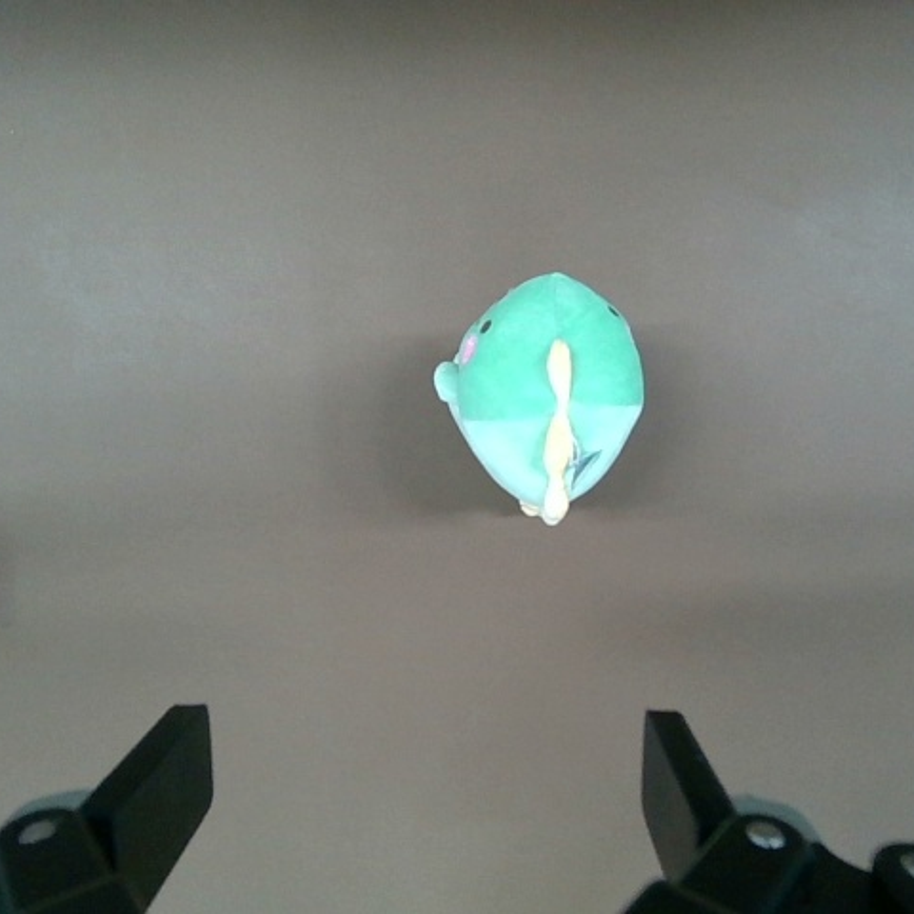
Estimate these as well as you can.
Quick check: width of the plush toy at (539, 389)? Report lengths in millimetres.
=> about 111 millimetres
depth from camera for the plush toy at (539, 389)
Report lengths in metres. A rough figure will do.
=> about 0.37 metres
